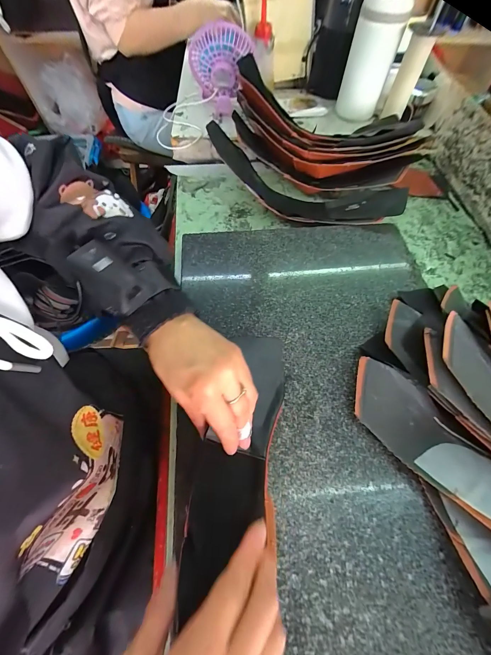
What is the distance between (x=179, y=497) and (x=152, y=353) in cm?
13.5

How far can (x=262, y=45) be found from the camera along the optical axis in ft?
1.688

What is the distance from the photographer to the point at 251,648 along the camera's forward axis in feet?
0.499

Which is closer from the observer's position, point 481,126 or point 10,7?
point 481,126

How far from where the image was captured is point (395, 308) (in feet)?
1.044

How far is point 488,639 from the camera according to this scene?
206 millimetres

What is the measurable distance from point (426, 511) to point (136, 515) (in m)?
0.296

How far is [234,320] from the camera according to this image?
1.091ft

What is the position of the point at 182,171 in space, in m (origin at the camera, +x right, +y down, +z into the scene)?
(-0.125, -0.307, 0.528)

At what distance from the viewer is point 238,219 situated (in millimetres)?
460

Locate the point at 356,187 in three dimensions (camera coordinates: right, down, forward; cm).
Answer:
(19.4, -24.5, 46.9)

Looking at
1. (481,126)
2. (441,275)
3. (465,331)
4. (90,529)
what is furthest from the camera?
(481,126)

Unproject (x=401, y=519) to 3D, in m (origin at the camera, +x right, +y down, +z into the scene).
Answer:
(0.140, 0.173, 0.241)

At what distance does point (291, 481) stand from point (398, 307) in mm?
228

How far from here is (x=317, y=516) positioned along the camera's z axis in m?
0.241

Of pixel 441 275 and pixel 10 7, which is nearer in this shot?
pixel 441 275

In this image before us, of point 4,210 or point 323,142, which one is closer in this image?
point 4,210

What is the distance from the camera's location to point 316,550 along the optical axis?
22.9 centimetres

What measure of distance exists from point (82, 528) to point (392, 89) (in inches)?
33.28

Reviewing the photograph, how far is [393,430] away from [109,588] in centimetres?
32.9

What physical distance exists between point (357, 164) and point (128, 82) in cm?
82.0

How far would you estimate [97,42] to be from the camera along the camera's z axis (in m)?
0.773

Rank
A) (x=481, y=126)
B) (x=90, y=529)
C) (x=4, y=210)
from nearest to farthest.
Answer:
(x=4, y=210)
(x=90, y=529)
(x=481, y=126)
